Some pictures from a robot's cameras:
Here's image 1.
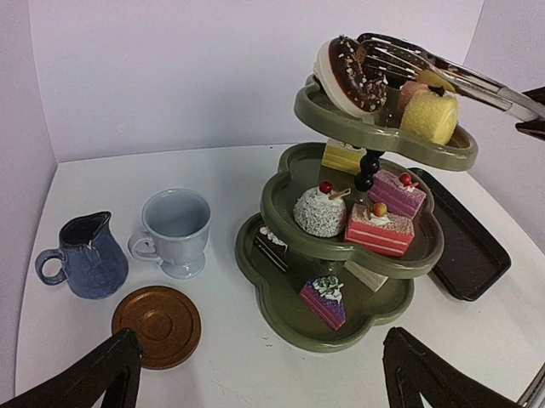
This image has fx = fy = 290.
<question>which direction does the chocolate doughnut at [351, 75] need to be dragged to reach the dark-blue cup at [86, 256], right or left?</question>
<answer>Left</answer>
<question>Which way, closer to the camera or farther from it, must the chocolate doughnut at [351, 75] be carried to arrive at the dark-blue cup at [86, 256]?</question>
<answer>Farther</answer>
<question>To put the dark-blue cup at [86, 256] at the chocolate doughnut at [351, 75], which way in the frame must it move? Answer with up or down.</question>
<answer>Up</answer>
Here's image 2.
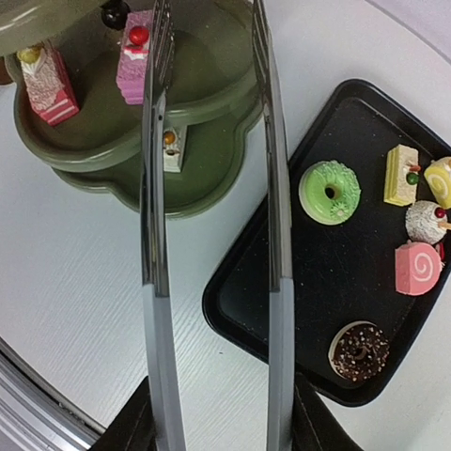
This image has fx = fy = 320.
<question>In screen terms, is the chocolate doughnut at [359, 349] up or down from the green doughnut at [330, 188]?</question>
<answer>Down</answer>
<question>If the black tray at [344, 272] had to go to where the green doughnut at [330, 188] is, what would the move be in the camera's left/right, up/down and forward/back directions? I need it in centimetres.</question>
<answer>Left by 1.8 centimetres, up by 9.5 centimetres, back by 0.2 centimetres</answer>
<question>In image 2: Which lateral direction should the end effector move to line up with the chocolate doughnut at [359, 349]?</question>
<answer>Right</answer>
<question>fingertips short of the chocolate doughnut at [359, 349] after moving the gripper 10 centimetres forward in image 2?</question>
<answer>Yes</answer>
